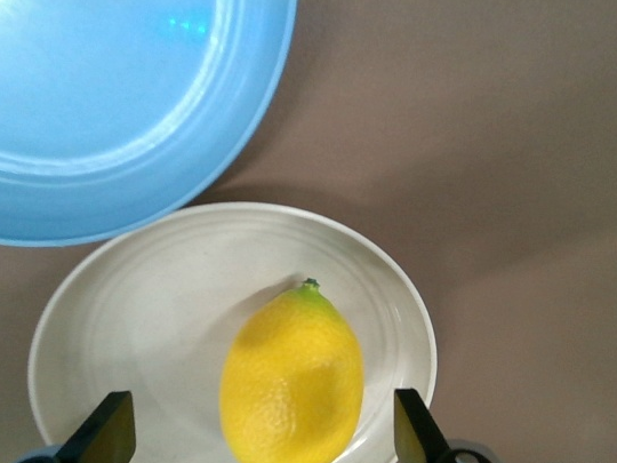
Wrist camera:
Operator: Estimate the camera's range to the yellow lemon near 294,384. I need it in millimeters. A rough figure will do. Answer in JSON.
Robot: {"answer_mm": 187}
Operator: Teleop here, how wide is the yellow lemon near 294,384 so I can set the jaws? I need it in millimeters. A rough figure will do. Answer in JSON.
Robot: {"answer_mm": 74}
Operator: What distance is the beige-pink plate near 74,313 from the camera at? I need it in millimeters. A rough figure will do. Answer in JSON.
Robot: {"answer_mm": 205}
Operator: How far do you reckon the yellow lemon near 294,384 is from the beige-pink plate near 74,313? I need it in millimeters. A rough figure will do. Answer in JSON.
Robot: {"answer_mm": 107}
